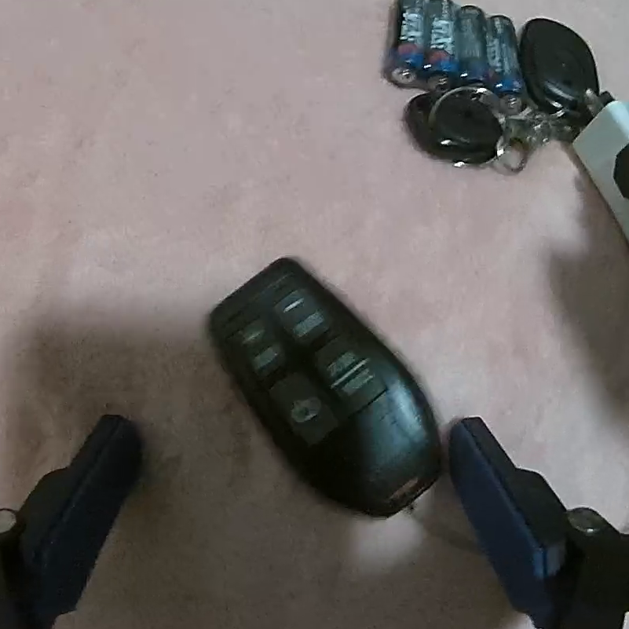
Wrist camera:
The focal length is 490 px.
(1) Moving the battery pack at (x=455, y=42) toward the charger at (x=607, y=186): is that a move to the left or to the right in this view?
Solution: right
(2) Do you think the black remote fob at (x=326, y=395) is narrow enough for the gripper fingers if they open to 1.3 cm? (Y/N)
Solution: N
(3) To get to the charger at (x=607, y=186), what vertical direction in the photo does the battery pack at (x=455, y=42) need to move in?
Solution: down
